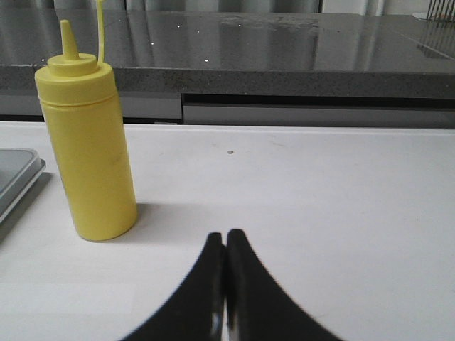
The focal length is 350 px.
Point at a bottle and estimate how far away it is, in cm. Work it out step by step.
Position in the image: (85, 142)
Endpoints: (65, 20), (103, 241)
Size in the image = √((103 - 65)² + (241 - 20)²) = 224 px
Real size ≈ 20.1 cm
Distance from the camera = focal length × real size / size in the image = 350 × 20.1 / 224 = 31.4 cm
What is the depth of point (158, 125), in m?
0.585
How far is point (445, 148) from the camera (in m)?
0.521
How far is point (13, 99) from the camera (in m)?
0.574
